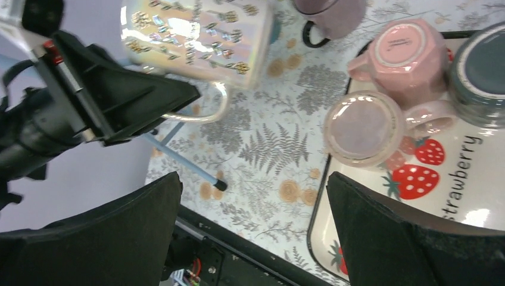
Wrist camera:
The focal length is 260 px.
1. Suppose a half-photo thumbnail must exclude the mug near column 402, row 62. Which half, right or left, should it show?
left
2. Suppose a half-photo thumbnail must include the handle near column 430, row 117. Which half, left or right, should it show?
right
